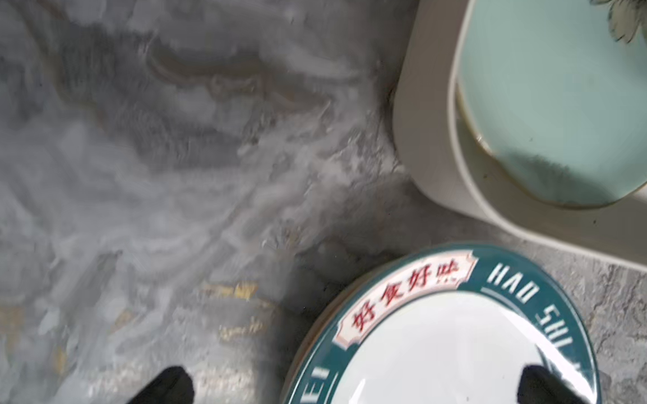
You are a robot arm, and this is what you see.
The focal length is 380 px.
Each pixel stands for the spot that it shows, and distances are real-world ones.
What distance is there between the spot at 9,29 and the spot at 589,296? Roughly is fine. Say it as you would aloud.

three hundred fifty-five millimetres

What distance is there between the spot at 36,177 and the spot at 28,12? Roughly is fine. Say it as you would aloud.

sixty-six millimetres

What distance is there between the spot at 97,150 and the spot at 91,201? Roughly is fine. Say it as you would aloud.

twenty-two millimetres

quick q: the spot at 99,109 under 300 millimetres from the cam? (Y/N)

Y

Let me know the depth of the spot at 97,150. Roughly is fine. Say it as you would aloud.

one hundred seventy-nine millimetres

